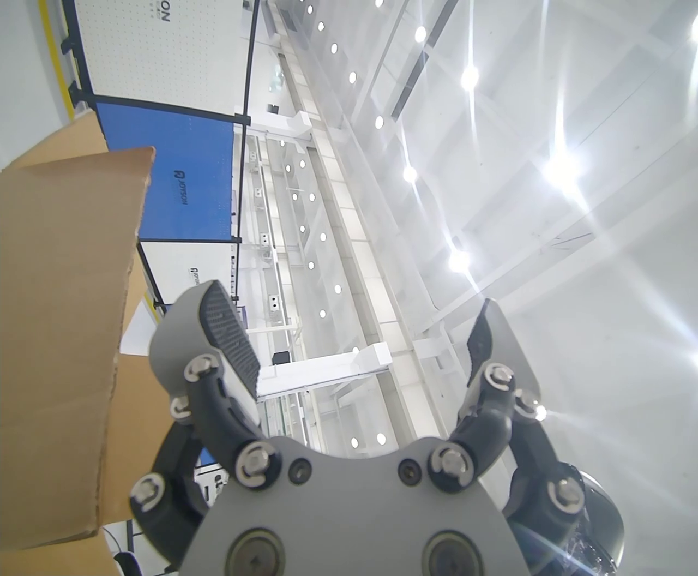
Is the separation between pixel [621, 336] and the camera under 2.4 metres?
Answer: no
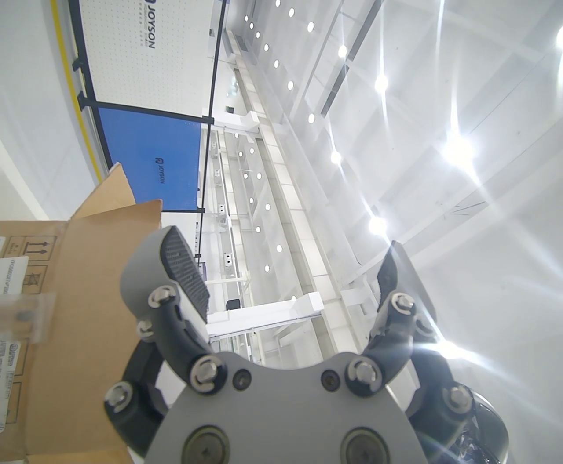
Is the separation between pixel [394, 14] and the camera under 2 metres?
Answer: no
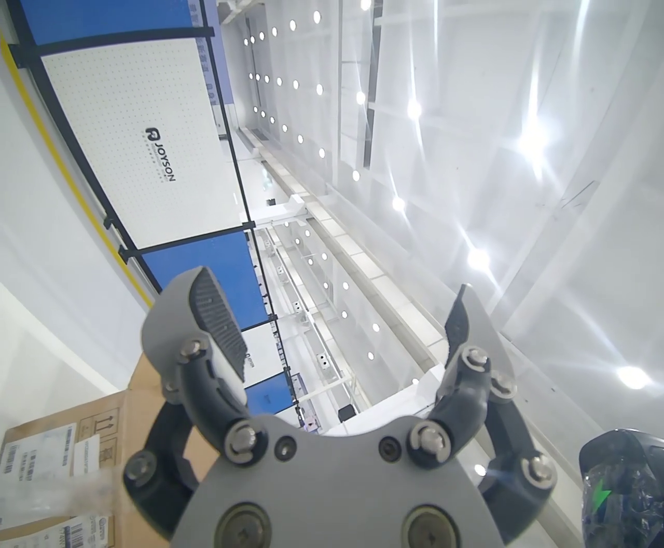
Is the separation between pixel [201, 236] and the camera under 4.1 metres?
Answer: yes
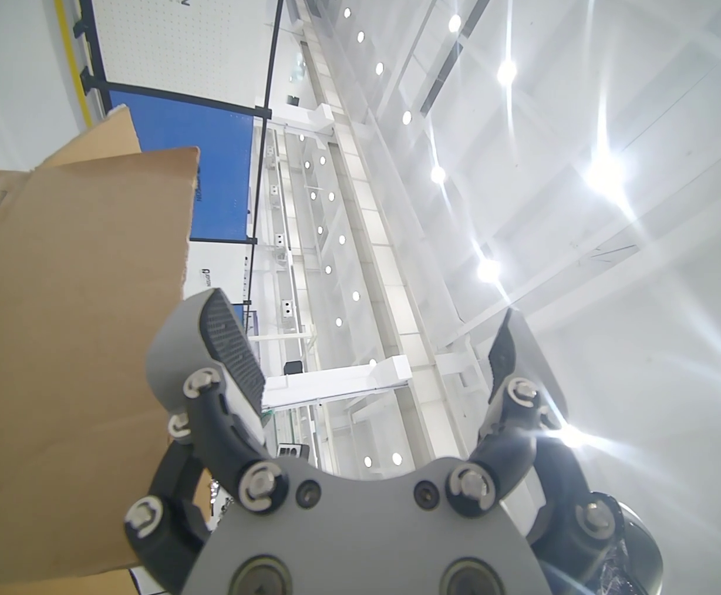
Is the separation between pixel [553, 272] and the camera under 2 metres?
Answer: no
